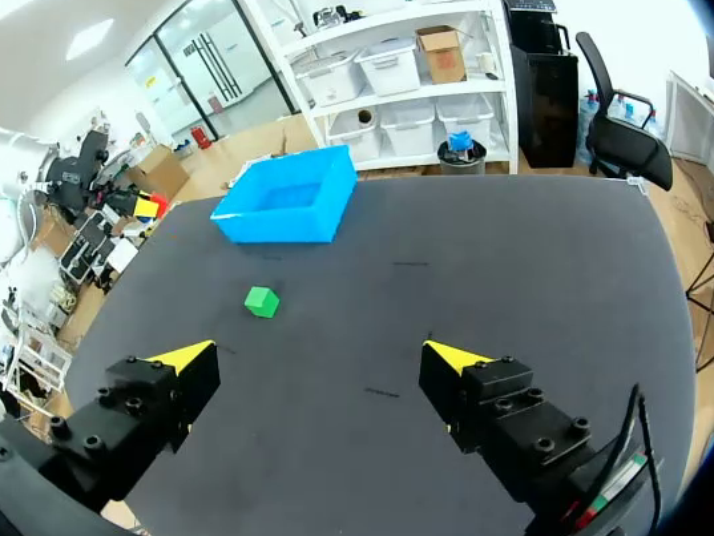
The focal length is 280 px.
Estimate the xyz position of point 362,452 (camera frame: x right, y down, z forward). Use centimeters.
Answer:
(0.9, 17.5, 22.5)

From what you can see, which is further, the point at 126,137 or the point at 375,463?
the point at 126,137

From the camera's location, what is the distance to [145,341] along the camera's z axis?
403mm

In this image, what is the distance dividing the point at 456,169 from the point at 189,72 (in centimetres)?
396.1

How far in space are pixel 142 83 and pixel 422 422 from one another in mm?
5283

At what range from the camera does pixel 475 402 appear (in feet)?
0.233

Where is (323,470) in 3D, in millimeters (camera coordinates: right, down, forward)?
(-27, 198, 221)

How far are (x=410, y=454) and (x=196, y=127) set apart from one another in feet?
15.632

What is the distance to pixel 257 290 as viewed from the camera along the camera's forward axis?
0.359 meters

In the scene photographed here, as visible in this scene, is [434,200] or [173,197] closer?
[434,200]

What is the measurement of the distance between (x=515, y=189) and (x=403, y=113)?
50.27 inches

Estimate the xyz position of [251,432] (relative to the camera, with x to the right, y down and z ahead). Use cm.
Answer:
(-11.3, 19.0, 26.4)

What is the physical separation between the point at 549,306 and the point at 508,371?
23.7 centimetres

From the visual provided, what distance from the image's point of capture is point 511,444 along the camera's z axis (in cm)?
5.0

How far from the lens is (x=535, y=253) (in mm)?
291

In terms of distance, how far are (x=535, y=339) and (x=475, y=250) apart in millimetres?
134

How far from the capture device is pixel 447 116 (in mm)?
1298

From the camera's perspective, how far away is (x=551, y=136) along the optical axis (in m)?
1.176

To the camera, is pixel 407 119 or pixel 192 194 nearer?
pixel 407 119

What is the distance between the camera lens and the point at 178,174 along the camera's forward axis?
2872 mm

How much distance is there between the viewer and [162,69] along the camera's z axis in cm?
264.1

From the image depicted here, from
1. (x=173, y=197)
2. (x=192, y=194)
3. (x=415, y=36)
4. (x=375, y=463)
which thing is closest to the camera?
(x=375, y=463)

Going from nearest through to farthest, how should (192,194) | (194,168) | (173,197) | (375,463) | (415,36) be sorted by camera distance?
(375,463)
(415,36)
(192,194)
(173,197)
(194,168)
